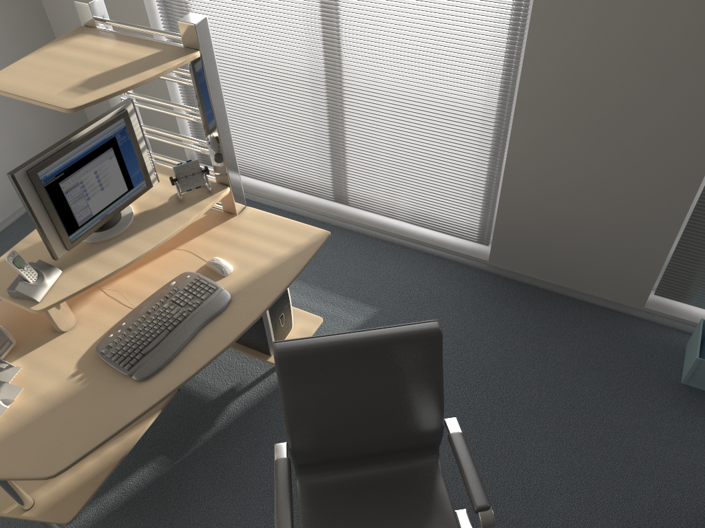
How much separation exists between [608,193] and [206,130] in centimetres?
176

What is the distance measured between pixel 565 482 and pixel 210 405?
1.57 m

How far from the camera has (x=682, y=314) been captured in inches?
118

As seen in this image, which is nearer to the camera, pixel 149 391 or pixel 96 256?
pixel 149 391

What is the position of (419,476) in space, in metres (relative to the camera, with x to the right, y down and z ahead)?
(0.22, 0.70, 2.01)

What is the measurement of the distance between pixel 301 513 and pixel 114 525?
964 millimetres

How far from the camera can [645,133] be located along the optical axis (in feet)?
8.10

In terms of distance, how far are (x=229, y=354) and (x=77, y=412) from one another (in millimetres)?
1085

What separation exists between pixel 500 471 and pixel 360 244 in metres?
1.50

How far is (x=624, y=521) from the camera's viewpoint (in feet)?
7.76

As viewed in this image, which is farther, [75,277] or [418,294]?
[418,294]

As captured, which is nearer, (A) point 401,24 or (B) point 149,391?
(B) point 149,391

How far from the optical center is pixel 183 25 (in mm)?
2048

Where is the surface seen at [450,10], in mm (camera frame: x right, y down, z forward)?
(411, -1062, 2555)

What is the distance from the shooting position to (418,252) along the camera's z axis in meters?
3.46

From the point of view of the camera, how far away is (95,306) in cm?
227

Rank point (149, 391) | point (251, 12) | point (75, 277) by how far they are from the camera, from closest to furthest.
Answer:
point (149, 391) < point (75, 277) < point (251, 12)

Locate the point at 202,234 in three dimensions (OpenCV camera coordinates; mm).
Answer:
(-624, -124, 2534)

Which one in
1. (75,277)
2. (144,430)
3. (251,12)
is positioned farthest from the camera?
(251,12)

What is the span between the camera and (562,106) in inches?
100

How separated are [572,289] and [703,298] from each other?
59cm

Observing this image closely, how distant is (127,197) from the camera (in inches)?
91.7

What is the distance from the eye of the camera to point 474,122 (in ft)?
9.44
